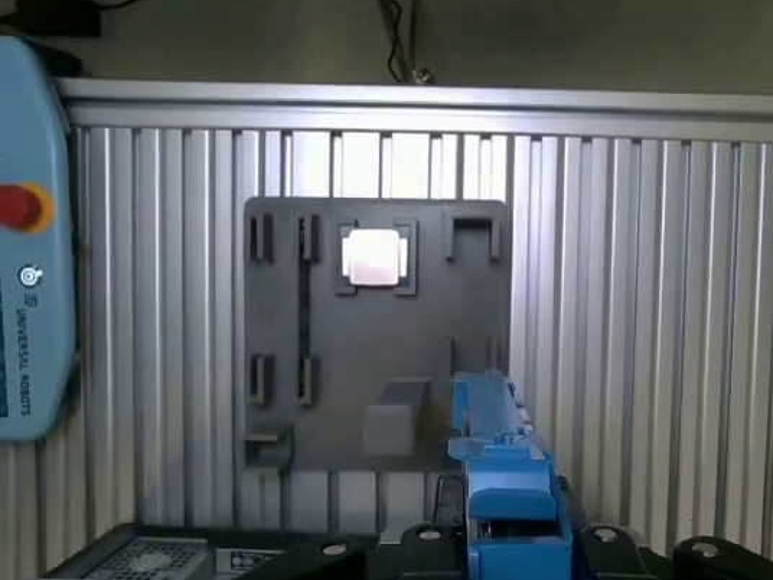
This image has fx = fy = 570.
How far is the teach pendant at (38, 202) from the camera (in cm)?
41.8
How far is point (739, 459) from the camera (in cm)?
45.9
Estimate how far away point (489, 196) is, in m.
0.449
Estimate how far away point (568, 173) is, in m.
0.449
